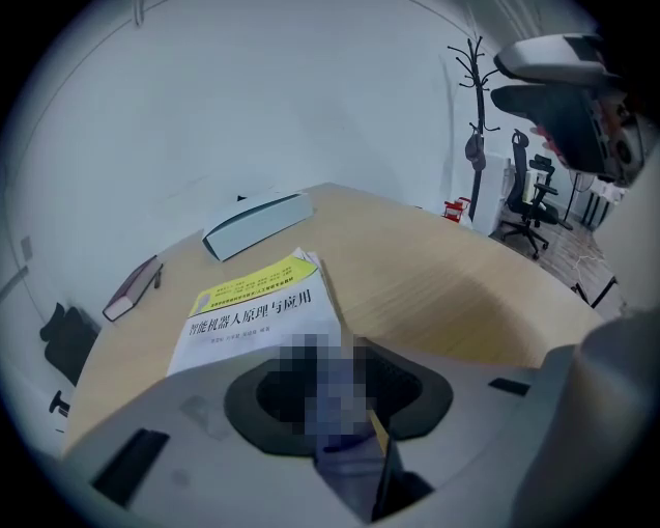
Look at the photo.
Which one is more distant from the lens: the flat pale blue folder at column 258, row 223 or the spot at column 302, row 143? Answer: the spot at column 302, row 143
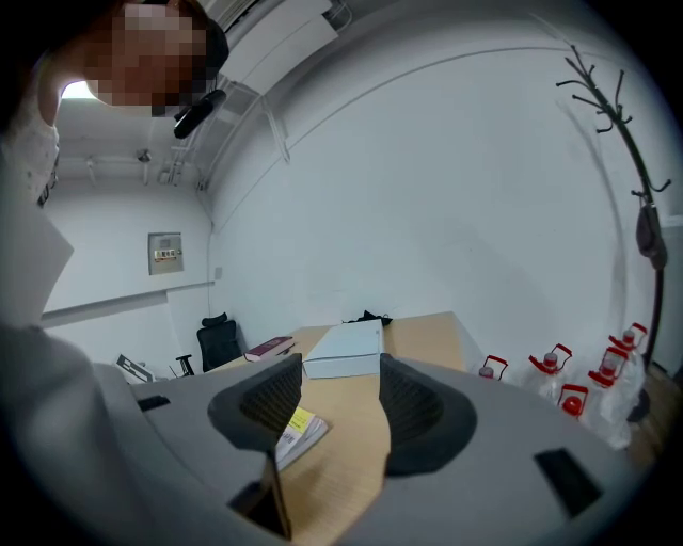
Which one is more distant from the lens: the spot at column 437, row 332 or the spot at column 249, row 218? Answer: the spot at column 249, row 218
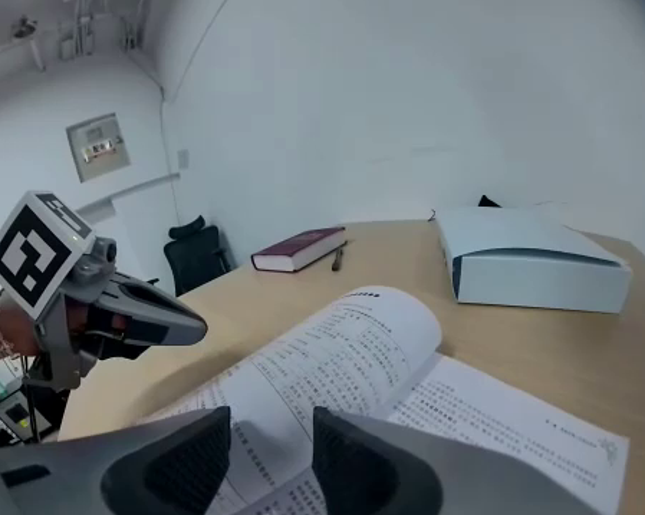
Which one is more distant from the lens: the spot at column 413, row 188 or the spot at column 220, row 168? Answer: the spot at column 220, row 168
